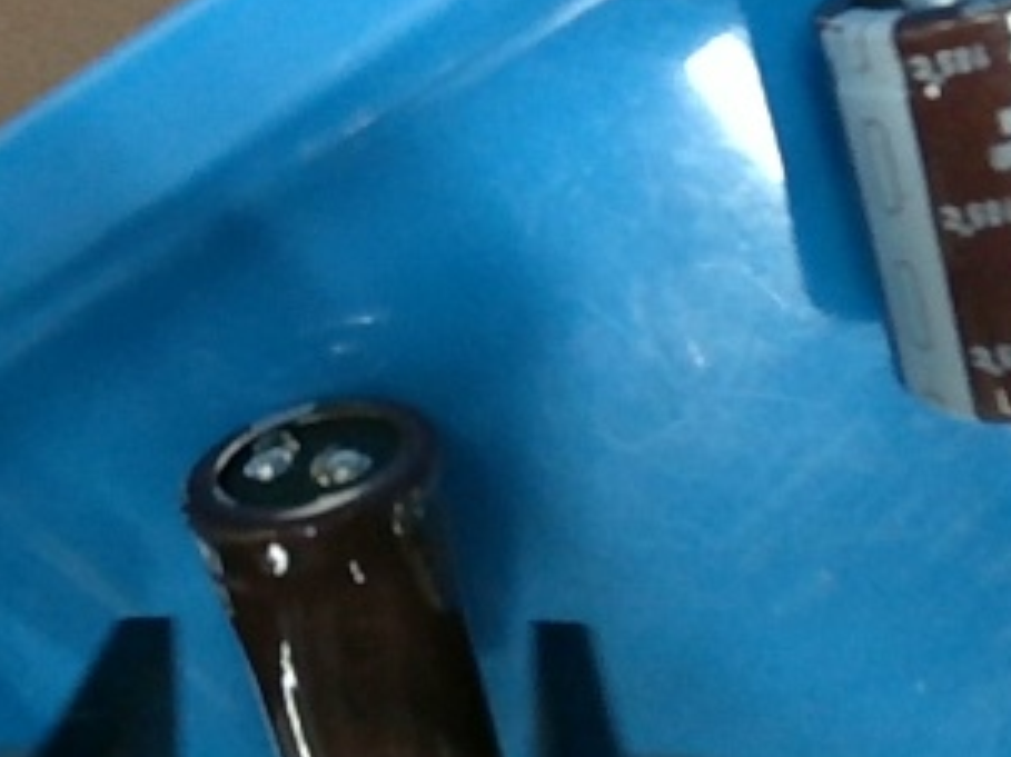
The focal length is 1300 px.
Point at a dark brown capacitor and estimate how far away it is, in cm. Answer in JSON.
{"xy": [305, 508], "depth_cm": 13.7}
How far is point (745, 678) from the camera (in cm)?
17.8
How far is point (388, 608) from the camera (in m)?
0.14
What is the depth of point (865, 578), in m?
0.17
